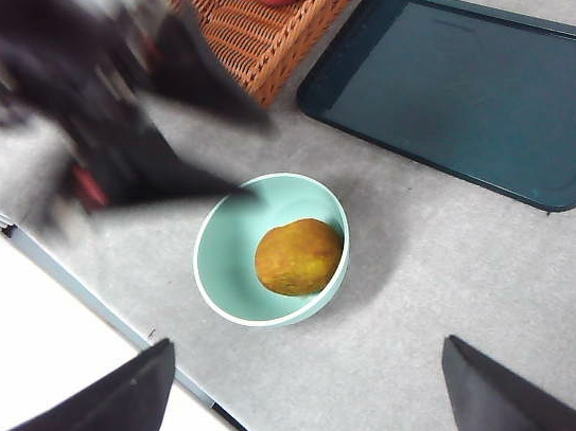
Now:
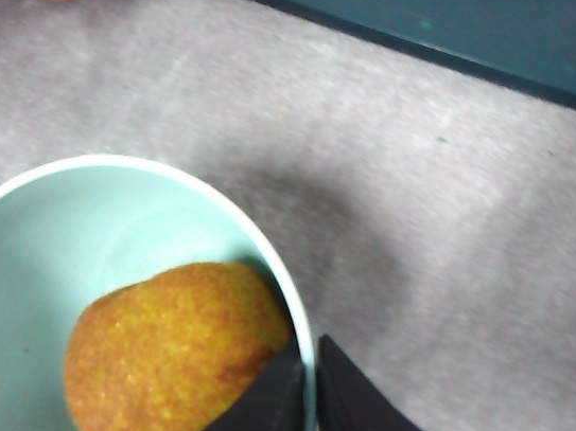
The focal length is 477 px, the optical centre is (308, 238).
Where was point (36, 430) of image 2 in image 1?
[231, 282]
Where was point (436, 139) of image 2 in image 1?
[407, 188]
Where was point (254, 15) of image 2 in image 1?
[336, 134]
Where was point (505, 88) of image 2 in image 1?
[437, 170]
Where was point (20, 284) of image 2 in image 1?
[234, 224]
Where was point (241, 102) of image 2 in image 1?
[326, 168]
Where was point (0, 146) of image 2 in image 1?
hidden
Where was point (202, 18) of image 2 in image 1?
[312, 133]
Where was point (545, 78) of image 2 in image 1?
[451, 166]
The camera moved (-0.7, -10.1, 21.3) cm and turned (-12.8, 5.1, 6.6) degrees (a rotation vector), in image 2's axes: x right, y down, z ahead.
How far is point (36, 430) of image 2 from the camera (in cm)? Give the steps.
Match in image 1: (231, 282)
Lens distortion: small
With the camera's turn undone = (231, 282) rotated by (12.8, -5.1, -6.6) degrees = (186, 186)
Parallax in y = 186 - 430 = -244 px
Pixels from centre = 186 - 238 = -52 px
Depth = (focal length * move down - pixels from centre * move ahead) / parallax = (477 * (-10.1) - (-52) * 21.3) / (-244) = (-4817.7 - (-1107.6)) / (-244) = -3710.1 / (-244) = 15.2 cm
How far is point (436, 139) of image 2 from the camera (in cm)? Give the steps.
Match in image 1: (407, 188)
Lens distortion: small
With the camera's turn undone = (407, 188) rotated by (12.8, -5.1, -6.6) degrees = (354, 68)
Parallax in x = 354 - 436 = -82 px
Pixels from centre = 354 - 308 = 46 px
Depth = (focal length * move right - pixels from centre * move ahead) / parallax = (477 * (-0.7) - 46 * 21.3) / (-82) = (-333.9 - 979.8) / (-82) = -1313.7 / (-82) = 16.0 cm
